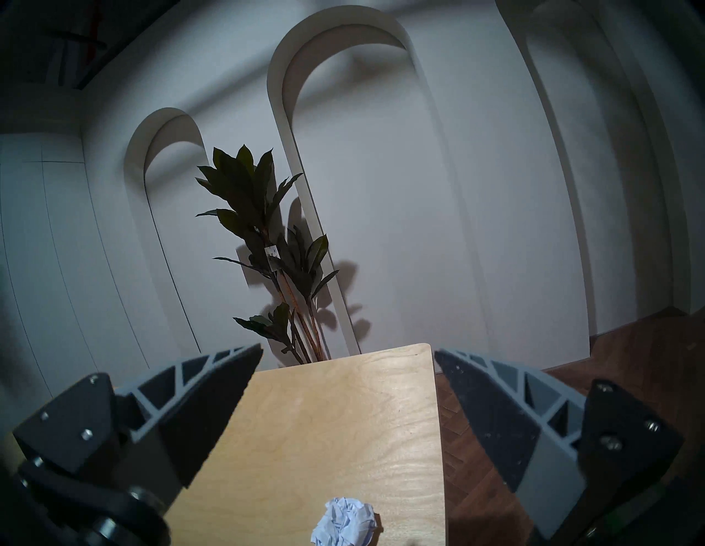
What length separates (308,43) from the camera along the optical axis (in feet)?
4.678

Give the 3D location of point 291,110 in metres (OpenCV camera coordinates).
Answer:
(-0.348, -0.985, 1.539)

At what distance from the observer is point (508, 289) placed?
4.168 feet

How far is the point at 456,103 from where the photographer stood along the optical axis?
3.836 ft

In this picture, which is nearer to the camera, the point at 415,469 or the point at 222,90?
the point at 415,469

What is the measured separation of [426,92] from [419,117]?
134 millimetres

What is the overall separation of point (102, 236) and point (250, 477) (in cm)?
244.3

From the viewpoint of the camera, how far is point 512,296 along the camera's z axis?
1272 millimetres

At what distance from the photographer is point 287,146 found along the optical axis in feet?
4.788

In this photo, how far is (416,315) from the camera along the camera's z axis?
5.231 feet

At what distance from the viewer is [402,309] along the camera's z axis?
1610 millimetres

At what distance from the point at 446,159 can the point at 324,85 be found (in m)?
0.827

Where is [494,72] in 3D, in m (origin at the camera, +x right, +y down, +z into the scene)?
(0.688, -0.950, 1.094)

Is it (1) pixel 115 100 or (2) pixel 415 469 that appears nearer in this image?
(2) pixel 415 469

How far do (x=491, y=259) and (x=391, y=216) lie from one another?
578 millimetres

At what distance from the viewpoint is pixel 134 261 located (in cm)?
179.6

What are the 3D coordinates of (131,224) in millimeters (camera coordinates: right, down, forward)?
(-1568, -352, 1739)

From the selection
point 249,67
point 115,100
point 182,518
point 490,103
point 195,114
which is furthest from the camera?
point 115,100

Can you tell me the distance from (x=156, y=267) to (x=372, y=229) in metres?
1.605

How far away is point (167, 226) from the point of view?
189.1 centimetres

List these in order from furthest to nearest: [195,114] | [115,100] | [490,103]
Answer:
1. [115,100]
2. [195,114]
3. [490,103]

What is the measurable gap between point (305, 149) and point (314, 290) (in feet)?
2.787

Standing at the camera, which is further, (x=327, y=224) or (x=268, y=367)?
(x=268, y=367)
